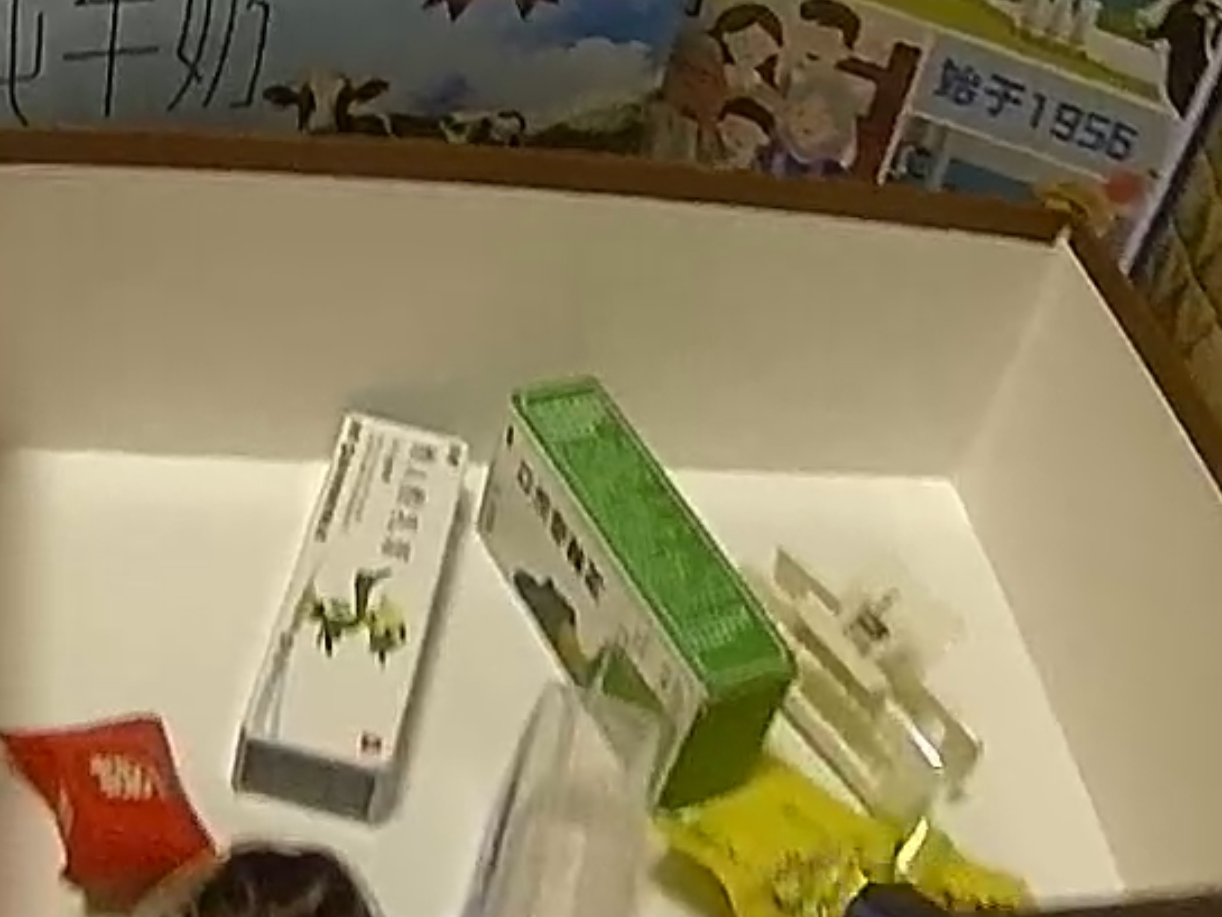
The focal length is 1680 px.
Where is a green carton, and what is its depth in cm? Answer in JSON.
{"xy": [628, 584], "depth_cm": 42.9}
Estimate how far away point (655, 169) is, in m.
0.462
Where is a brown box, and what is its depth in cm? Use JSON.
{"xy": [142, 321], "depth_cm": 47.7}
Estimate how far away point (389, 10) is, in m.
0.470
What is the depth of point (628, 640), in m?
0.433
